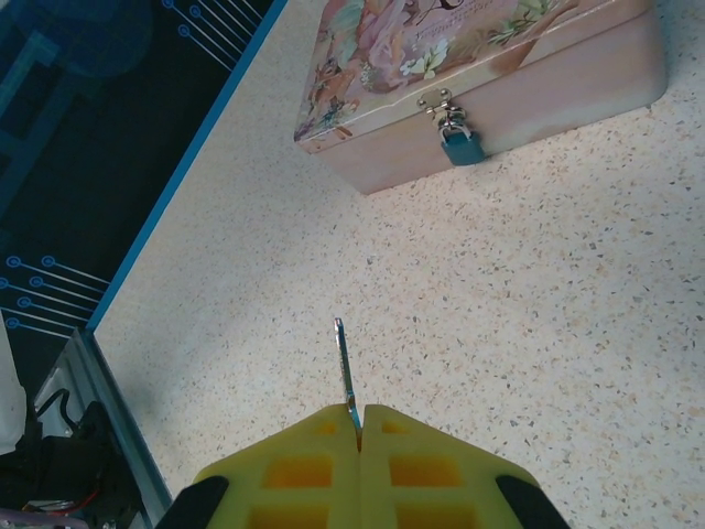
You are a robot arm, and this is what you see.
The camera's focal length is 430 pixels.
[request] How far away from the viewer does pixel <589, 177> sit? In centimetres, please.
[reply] about 27.1 cm
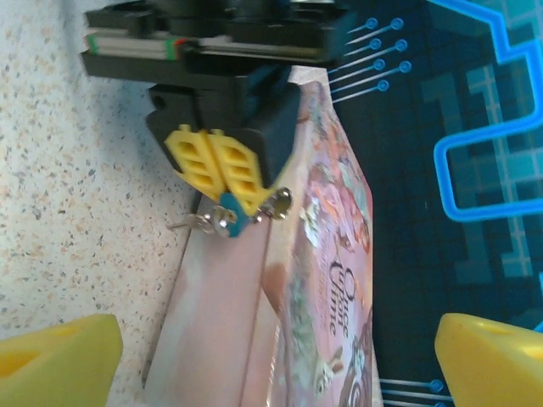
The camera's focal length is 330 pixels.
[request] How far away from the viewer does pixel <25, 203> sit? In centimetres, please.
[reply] about 16.3 cm
